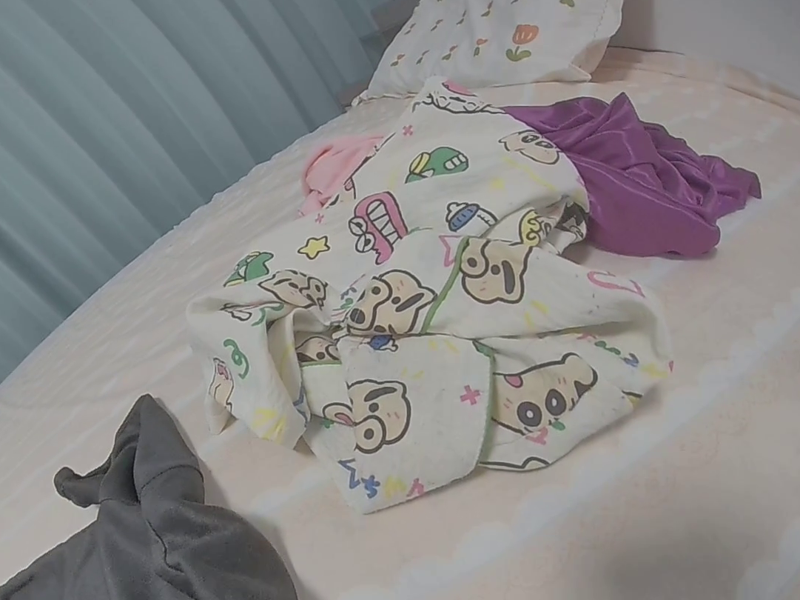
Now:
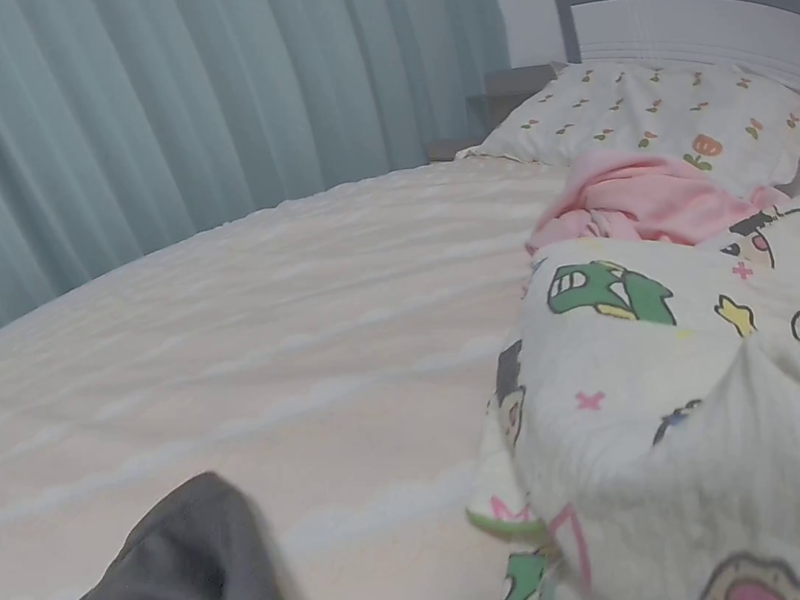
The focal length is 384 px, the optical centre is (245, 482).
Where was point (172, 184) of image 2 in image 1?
[129, 202]
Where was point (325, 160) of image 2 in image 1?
[249, 141]
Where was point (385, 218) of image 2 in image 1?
[265, 205]
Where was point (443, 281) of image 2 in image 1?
hidden
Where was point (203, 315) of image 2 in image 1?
[150, 319]
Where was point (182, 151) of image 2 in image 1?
[128, 173]
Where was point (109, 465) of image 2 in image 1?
[106, 413]
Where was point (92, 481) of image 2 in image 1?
[100, 422]
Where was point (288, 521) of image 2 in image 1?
[166, 406]
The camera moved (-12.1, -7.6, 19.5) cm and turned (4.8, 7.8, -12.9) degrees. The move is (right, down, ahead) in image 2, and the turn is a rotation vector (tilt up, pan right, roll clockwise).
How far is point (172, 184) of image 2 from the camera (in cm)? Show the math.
Match in image 1: (129, 202)
Lens distortion: too large to triangulate
Depth ≈ 93.5 cm
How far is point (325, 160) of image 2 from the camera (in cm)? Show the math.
Match in image 1: (249, 141)
Lens distortion: too large to triangulate
Depth ≈ 90.6 cm
